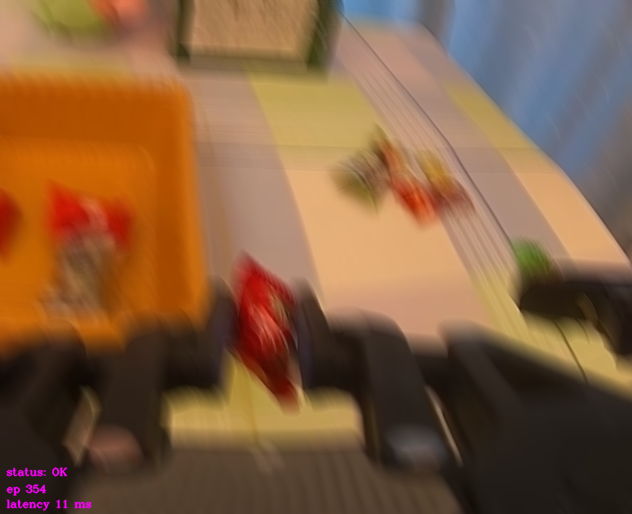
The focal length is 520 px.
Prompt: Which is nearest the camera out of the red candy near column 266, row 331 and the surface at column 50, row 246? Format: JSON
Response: {"result": "red candy near column 266, row 331"}

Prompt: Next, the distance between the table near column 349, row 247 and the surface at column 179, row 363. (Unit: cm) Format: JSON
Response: {"result_cm": 37}

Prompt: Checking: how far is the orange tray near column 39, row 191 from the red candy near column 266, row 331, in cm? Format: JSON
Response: {"result_cm": 35}

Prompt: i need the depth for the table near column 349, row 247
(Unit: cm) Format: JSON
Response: {"result_cm": 46}

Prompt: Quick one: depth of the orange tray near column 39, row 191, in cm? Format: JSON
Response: {"result_cm": 40}

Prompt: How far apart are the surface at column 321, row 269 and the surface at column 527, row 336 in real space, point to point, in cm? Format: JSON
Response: {"result_cm": 19}

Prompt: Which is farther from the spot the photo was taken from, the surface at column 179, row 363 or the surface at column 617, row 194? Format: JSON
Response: {"result": "surface at column 617, row 194"}

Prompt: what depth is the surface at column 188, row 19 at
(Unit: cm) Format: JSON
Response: {"result_cm": 56}

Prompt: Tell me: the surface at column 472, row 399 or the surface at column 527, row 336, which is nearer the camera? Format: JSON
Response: {"result": "surface at column 472, row 399"}

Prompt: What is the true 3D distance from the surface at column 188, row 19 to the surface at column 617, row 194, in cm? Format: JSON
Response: {"result_cm": 116}

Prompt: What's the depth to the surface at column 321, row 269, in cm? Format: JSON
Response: {"result_cm": 43}

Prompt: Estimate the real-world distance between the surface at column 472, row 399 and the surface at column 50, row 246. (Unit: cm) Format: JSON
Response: {"result_cm": 37}

